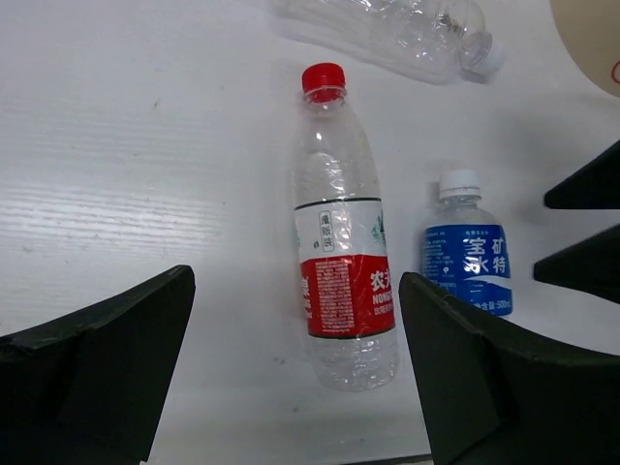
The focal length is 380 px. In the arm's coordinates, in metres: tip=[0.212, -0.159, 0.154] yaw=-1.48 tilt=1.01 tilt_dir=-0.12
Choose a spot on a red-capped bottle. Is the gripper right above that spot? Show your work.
Red-capped bottle: at (339, 212)
Where the gripper would land: (243, 275)
Offset right in the image ≈ 0.052 m
Offset up in the image ≈ 0.040 m
Image right, in the arm's axes = (cos(yaw), sin(yaw)) = (cos(-1.48), sin(-1.48)) = (0.091, -0.996)
Image up, in the arm's axes = (-sin(yaw), cos(yaw)) = (0.996, 0.091)
Move = offset right × image right + offset up × image up = 0.052 × (0.091, -0.996) + 0.040 × (0.996, 0.091) = (0.045, -0.048) m
Target = tip + move = (0.212, -0.159) + (0.045, -0.048) = (0.257, -0.207) m
Distance to move = √(0.045² + (-0.048)²) = 0.066 m
Lined up (within 0.02 m)? 0.066 ≥ 0.02, so no
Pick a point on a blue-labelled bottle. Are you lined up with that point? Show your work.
Blue-labelled bottle: at (466, 261)
Where the gripper would land: (243, 275)
Offset right in the image ≈ 0.153 m
Offset up in the image ≈ 0.011 m
Image right, in the arm's axes = (cos(yaw), sin(yaw)) = (cos(-1.48), sin(-1.48)) = (0.091, -0.996)
Image up, in the arm's axes = (-sin(yaw), cos(yaw)) = (0.996, 0.091)
Move = offset right × image right + offset up × image up = 0.153 × (0.091, -0.996) + 0.011 × (0.996, 0.091) = (0.025, -0.151) m
Target = tip + move = (0.212, -0.159) + (0.025, -0.151) = (0.237, -0.310) m
Distance to move = √(0.025² + (-0.151)²) = 0.153 m
Lined up (within 0.02 m)? 0.153 ≥ 0.02, so no
